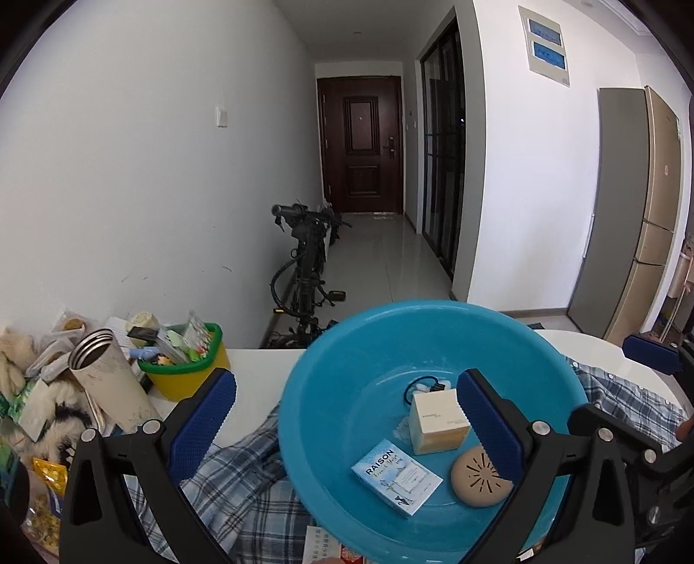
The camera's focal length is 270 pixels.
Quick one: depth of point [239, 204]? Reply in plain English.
119.9 cm.
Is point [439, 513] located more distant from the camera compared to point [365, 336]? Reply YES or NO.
NO
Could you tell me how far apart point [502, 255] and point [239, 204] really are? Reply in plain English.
The distance is about 151.7 cm.
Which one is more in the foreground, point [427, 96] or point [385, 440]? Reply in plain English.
point [385, 440]
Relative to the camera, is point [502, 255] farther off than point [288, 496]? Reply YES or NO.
YES
